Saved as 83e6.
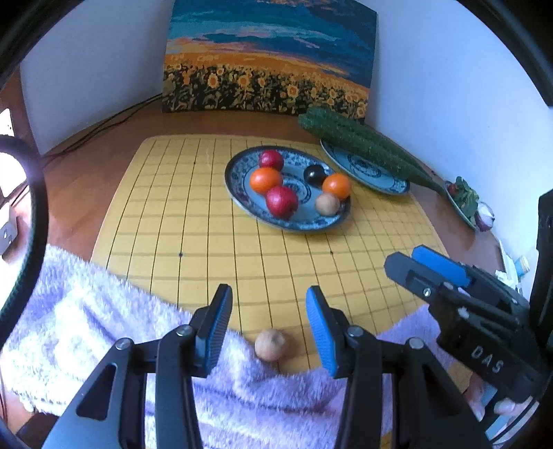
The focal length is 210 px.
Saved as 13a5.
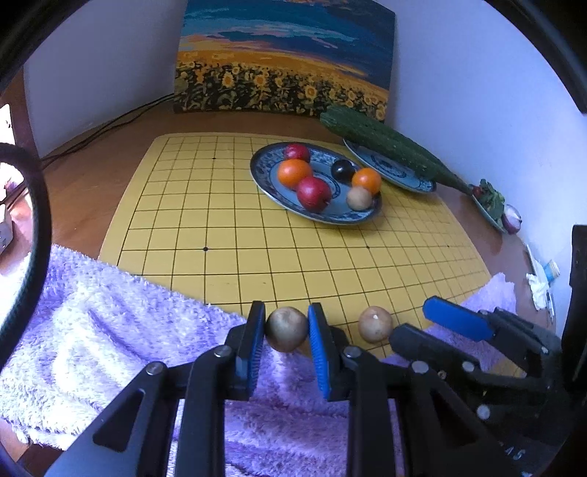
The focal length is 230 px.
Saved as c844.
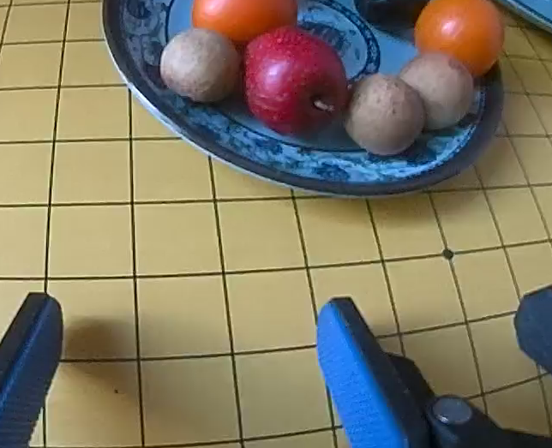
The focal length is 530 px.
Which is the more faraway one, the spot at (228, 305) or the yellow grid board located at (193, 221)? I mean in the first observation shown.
The yellow grid board located at (193, 221), it's more distant.
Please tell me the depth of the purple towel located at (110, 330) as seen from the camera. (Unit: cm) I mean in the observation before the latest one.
It's about 9.8 centimetres away.
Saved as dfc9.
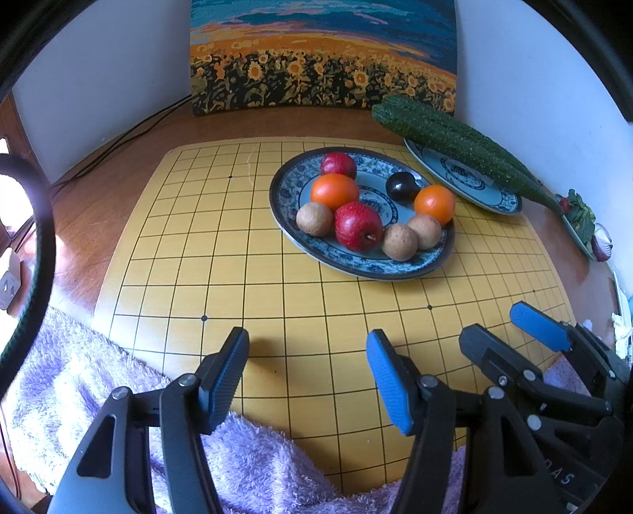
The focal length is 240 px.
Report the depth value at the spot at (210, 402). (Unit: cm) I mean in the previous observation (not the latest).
About 12.4 centimetres.
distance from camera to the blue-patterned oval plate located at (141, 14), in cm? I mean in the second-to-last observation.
About 16.7 centimetres from the camera.
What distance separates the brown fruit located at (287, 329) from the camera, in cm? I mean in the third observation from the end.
10.6 centimetres.
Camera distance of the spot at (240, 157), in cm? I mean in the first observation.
Roughly 24.5 centimetres.
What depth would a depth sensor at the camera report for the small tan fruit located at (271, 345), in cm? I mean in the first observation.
Around 12.2 centimetres.
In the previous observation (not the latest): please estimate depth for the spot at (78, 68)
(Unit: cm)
Close to 16.1 centimetres.
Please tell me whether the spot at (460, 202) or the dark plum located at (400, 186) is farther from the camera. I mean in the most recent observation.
The spot at (460, 202).
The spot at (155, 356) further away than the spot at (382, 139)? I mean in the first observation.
No
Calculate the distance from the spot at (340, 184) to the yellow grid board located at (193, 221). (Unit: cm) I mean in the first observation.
About 16.0 centimetres.
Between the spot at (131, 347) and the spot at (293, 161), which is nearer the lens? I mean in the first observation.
It's the spot at (131, 347).
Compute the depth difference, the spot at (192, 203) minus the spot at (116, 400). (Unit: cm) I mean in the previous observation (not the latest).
Around 2.9 centimetres deeper.
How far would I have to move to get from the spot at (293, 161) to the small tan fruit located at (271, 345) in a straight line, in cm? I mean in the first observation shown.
Somewhere around 23.4 centimetres.
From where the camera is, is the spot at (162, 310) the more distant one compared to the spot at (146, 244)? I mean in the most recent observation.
No
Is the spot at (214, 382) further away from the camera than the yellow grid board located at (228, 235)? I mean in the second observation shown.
No
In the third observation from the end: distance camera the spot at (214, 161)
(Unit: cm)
Maybe 23.6 centimetres.
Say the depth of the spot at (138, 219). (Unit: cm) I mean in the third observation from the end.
Roughly 16.4 centimetres.
